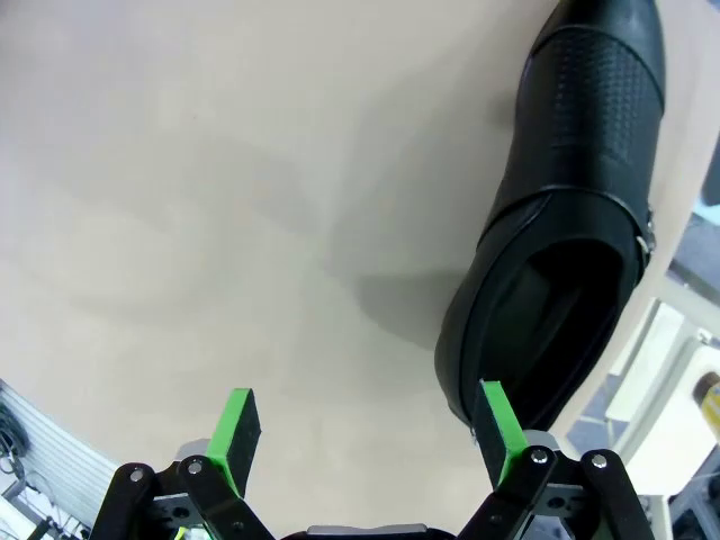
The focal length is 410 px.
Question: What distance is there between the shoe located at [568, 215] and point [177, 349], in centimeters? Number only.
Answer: 28.3

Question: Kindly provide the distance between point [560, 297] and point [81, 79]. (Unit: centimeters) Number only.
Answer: 35.3

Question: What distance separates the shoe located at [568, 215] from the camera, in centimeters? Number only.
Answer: 13.2

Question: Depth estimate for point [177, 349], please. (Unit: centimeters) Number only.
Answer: 29.5

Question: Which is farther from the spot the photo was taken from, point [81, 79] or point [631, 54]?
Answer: point [81, 79]

